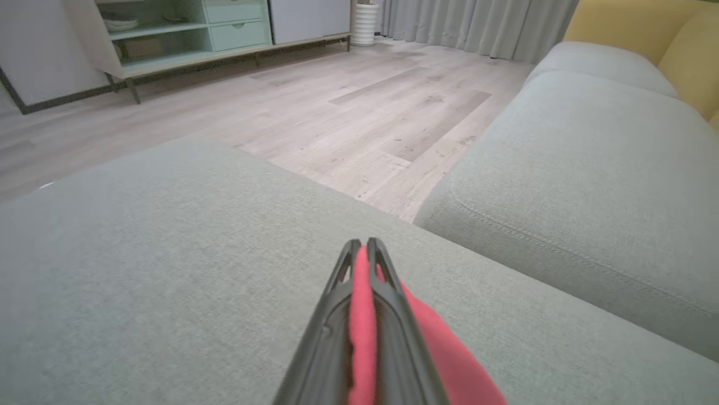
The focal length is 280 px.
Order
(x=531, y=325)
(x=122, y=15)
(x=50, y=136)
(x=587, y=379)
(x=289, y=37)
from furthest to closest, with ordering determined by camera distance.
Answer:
(x=289, y=37), (x=122, y=15), (x=50, y=136), (x=531, y=325), (x=587, y=379)

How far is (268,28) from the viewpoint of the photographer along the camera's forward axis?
186.0 cm

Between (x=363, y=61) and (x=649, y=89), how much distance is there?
6.484 ft

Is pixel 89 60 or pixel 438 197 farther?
pixel 89 60

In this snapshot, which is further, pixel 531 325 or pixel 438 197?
pixel 438 197

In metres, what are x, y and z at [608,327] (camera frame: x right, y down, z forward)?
(0.219, 0.090, 0.236)

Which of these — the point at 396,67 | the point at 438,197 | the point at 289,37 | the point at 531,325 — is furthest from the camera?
the point at 396,67

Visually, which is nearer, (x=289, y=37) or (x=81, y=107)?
(x=81, y=107)

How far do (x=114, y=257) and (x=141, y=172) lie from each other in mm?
171

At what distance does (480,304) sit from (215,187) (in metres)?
0.326

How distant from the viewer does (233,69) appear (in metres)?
2.019

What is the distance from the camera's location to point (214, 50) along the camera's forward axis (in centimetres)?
166.3

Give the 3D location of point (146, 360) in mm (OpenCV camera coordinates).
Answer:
(-145, 92, 183)

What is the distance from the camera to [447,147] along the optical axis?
1.251 m

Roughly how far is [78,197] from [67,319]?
0.657 ft

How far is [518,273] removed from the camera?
29.0 cm

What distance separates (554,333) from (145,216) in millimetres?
409

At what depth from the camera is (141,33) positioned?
1.372 m

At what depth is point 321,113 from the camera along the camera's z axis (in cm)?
148.0

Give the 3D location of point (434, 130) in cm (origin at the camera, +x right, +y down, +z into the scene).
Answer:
(37.3, -47.5, 138.5)

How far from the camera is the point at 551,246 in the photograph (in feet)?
1.173

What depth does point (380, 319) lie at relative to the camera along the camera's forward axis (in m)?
0.070

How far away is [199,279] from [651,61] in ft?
8.578
